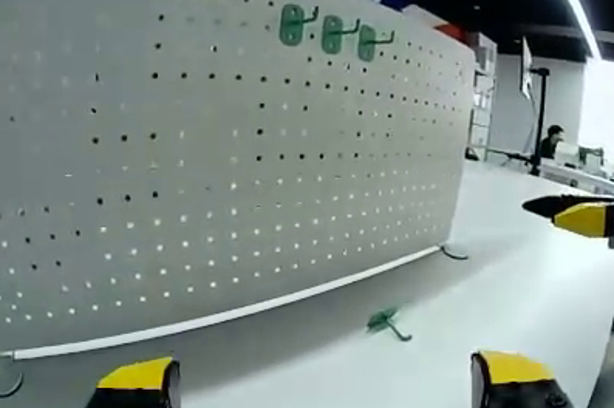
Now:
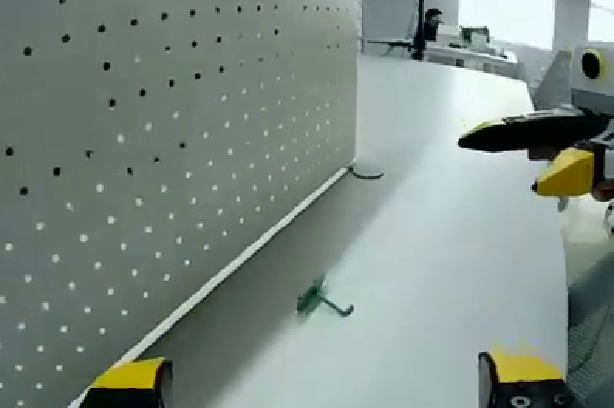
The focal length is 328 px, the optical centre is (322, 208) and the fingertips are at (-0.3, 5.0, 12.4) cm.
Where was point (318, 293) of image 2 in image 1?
[388, 320]
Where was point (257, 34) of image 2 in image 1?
[387, 115]
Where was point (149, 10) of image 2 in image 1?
[317, 78]
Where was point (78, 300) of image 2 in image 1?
[185, 256]
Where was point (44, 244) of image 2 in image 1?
[177, 205]
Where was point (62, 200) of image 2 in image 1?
[203, 181]
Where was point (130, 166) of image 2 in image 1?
[261, 180]
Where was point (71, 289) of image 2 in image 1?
[184, 246]
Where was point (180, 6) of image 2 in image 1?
[338, 81]
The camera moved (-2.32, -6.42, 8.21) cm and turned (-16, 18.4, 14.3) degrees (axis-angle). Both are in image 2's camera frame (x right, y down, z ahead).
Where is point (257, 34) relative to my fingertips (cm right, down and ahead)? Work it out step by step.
In image 1: (387, 115)
Lens distortion: too large to triangulate
Depth: about 27.1 cm
Right of the camera: about -6.1 cm
Down from the camera: about -16.3 cm
Offset = (right, down, depth) - fingertips = (-6.1, -16.3, 27.1) - (-0.3, 5.0, 12.4) = (-5.8, -21.3, 14.7) cm
Would the fingertips close on that exact spot? no
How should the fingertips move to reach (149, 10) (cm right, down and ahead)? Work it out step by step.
In image 1: (317, 78)
Lens distortion: too large to triangulate
Depth: about 17.0 cm
Right of the camera: about -11.8 cm
Down from the camera: about -13.6 cm
Offset = (right, down, depth) - fingertips = (-11.8, -13.6, 17.0) - (-0.3, 5.0, 12.4) = (-11.5, -18.6, 4.6) cm
Would the fingertips close on that exact spot? no
